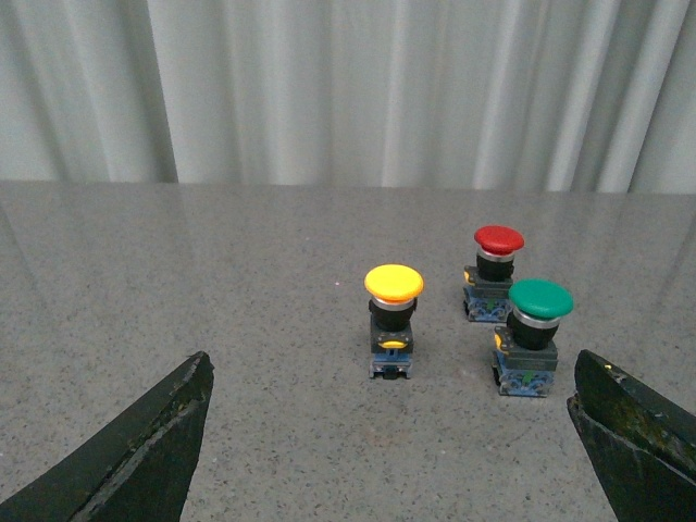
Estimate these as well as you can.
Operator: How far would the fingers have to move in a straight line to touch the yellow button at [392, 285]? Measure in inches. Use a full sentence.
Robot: The distance separating the yellow button at [392, 285] from the fingertips is 7.3 inches.
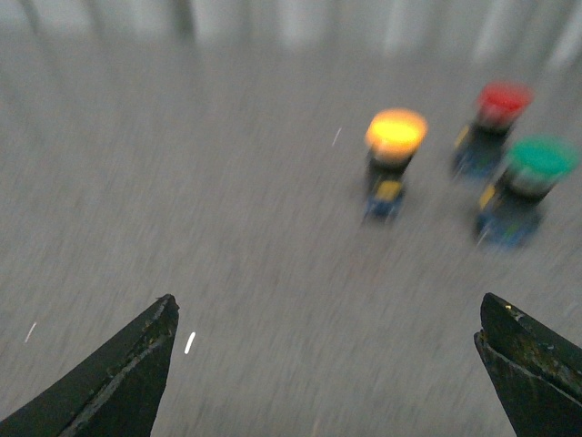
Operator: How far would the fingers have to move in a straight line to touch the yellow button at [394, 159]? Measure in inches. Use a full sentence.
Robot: The distance separating the yellow button at [394, 159] from the fingertips is 6.9 inches.
